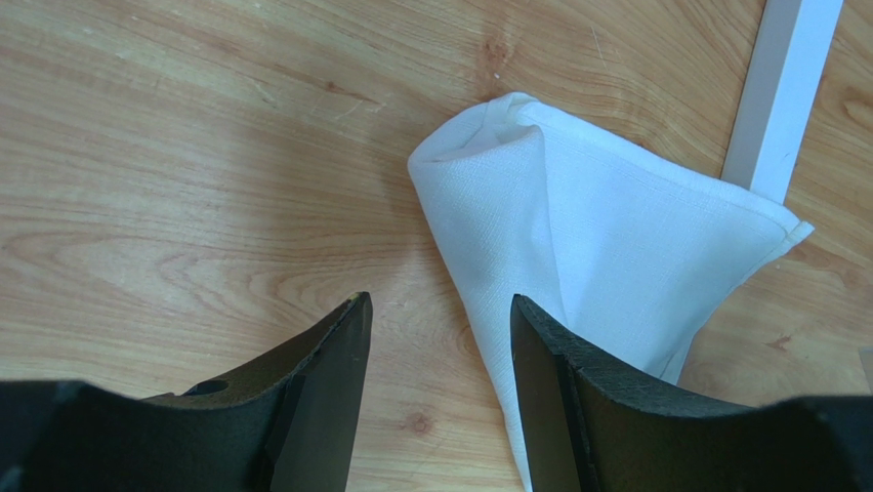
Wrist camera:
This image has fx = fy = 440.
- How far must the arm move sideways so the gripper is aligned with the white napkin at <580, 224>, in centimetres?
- 6.9 cm to the right, more or less.
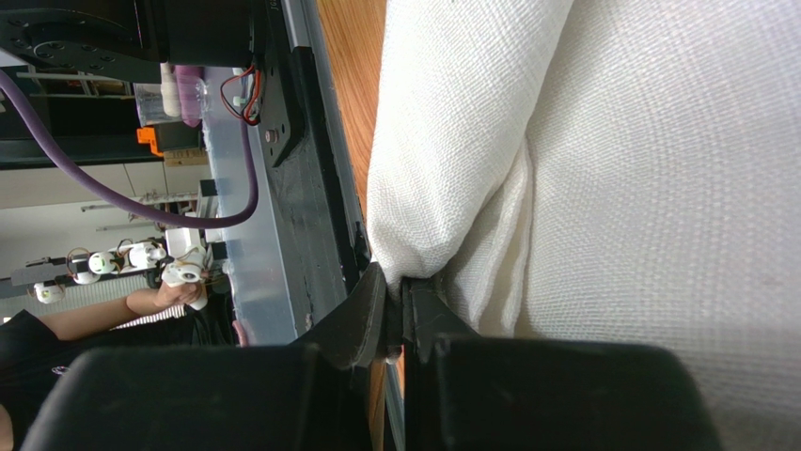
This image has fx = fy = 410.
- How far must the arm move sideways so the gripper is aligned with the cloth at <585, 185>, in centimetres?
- 4.3 cm to the right, more or less.
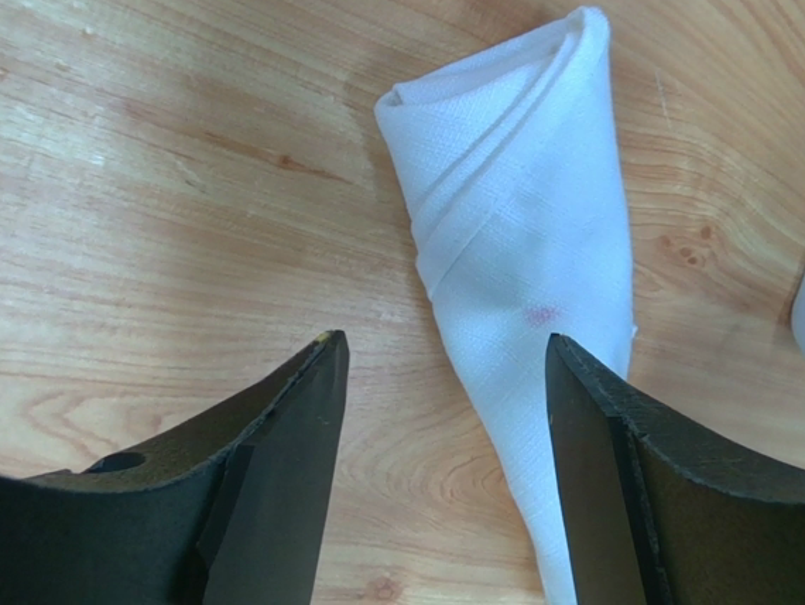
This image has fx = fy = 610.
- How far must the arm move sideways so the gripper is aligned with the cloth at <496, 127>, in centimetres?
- 1.2 cm to the right, more or less.
